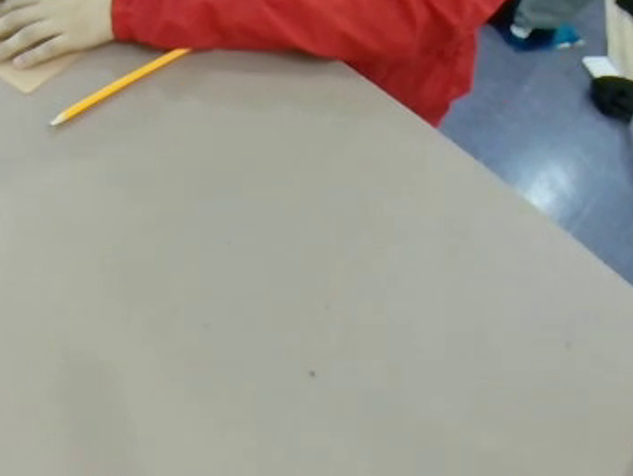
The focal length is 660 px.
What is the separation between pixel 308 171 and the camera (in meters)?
0.537

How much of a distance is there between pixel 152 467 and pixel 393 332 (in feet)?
0.646

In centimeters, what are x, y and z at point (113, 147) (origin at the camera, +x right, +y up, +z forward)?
(-16.5, 7.6, 51.7)

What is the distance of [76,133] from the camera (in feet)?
1.705

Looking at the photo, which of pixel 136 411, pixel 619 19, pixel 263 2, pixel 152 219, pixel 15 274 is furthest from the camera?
pixel 619 19

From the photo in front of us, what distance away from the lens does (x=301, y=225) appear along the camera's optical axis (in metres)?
0.509

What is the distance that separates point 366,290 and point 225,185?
5.45 inches

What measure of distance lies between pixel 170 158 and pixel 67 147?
0.087 m

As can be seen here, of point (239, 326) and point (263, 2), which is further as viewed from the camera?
point (263, 2)

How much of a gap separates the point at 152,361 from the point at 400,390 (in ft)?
0.573

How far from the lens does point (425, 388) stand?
1.500 ft

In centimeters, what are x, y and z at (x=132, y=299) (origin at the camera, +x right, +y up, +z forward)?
(-13.1, -4.2, 45.4)

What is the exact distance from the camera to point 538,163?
70.91 inches

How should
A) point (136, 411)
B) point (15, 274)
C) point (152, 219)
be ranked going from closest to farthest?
point (136, 411) → point (15, 274) → point (152, 219)

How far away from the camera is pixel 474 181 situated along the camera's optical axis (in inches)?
22.13

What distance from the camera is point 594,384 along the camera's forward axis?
0.482 metres

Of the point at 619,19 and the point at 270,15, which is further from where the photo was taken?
the point at 619,19

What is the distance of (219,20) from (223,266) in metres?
0.221

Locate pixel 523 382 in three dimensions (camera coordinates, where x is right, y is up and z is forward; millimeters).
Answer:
(157, -107, 472)

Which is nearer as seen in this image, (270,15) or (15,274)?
(15,274)

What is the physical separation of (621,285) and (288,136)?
0.317 m

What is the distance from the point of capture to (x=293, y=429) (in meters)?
0.426

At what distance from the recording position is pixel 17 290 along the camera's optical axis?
1.451ft
